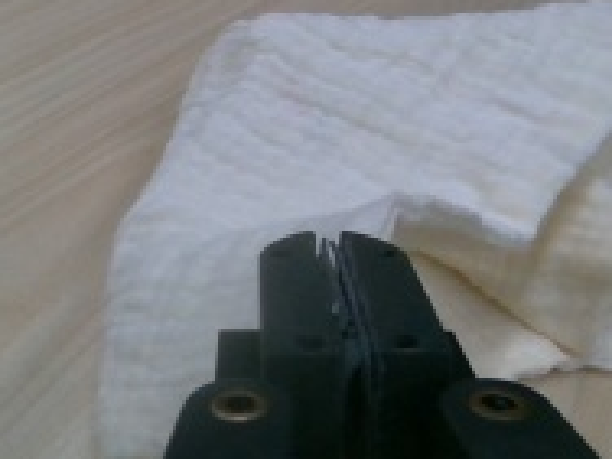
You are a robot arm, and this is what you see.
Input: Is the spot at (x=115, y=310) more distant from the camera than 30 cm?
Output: no
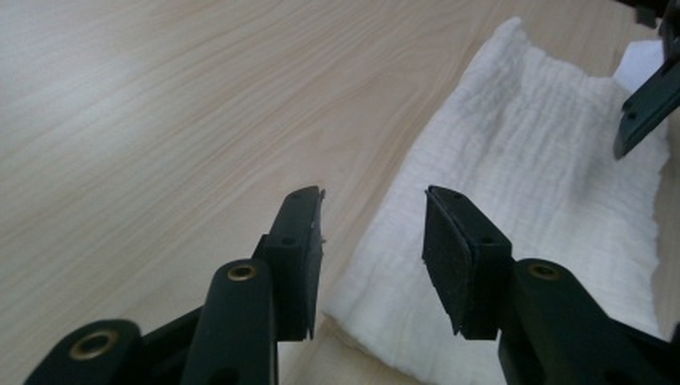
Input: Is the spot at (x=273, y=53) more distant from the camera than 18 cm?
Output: yes
